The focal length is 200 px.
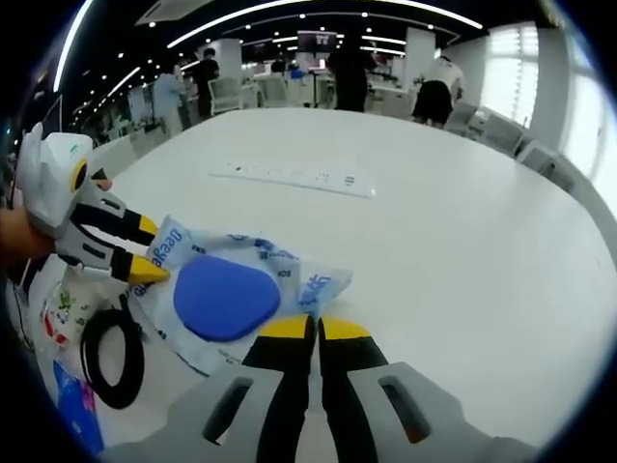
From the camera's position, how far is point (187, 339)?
124 millimetres

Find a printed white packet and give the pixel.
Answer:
[57, 308]

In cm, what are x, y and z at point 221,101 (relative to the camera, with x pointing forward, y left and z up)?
(210.8, 114.4, 167.9)

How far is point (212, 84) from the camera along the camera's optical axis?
192.0cm

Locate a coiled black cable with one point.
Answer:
(110, 357)

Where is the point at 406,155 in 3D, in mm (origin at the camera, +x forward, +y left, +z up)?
(383, -212, 164)

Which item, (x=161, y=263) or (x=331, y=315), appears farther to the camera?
(x=161, y=263)

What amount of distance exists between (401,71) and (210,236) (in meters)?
5.624

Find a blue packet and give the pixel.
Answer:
(81,410)

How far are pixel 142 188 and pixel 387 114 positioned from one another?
2.766 m

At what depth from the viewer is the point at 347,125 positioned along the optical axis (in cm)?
54.1

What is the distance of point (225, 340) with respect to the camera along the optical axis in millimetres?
125

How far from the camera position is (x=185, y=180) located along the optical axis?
33.3 cm

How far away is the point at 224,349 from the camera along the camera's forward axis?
12.0 cm

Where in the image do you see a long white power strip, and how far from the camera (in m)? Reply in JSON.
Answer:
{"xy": [290, 174], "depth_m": 0.320}

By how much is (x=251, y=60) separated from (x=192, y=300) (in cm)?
357.2

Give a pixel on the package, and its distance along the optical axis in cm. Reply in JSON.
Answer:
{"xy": [298, 274], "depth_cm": 15.5}

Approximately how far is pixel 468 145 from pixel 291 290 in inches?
30.01

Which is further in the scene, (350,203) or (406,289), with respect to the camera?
(350,203)

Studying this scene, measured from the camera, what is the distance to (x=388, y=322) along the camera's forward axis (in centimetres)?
14.7

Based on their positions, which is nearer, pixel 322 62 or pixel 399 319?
pixel 399 319

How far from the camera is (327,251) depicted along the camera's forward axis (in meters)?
0.204
